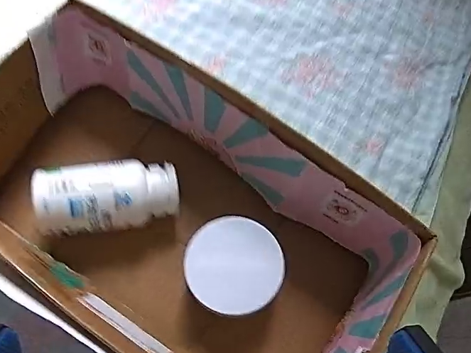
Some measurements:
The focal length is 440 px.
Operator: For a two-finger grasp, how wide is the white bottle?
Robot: 4.9 cm.
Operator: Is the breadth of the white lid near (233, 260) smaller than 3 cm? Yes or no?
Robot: No.
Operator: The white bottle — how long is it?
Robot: 10.6 cm.
